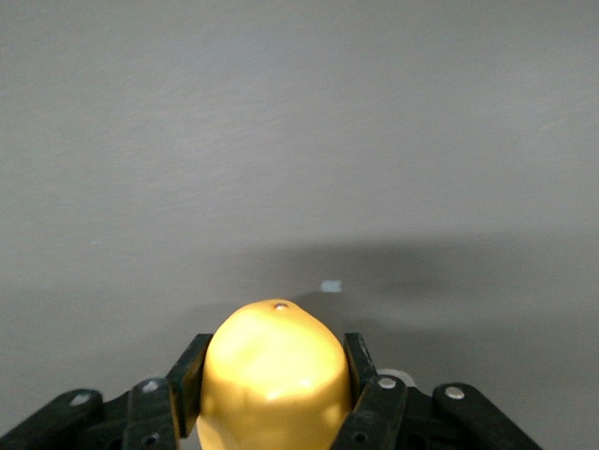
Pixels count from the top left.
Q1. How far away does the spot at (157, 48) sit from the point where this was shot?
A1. 18 centimetres

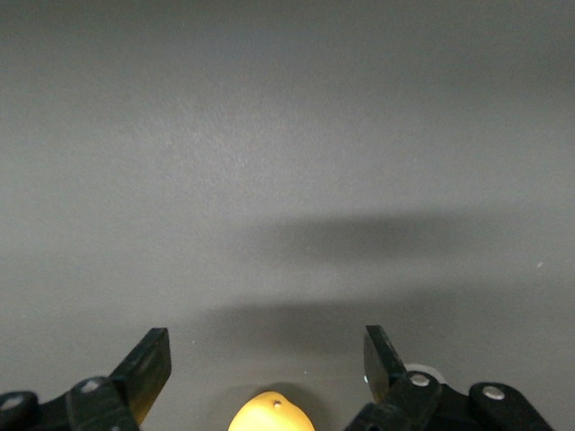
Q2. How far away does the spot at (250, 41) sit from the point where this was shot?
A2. 23 centimetres

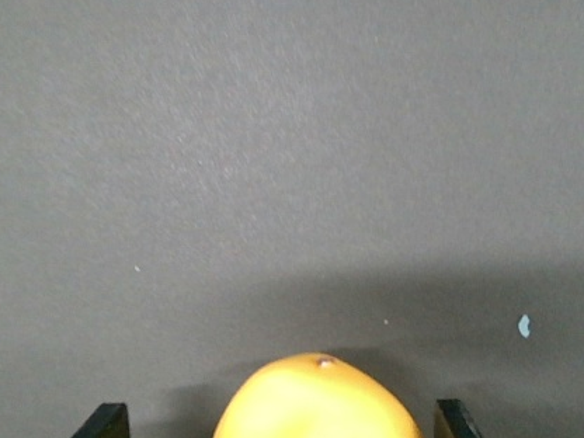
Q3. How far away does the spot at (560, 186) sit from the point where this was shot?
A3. 17 centimetres

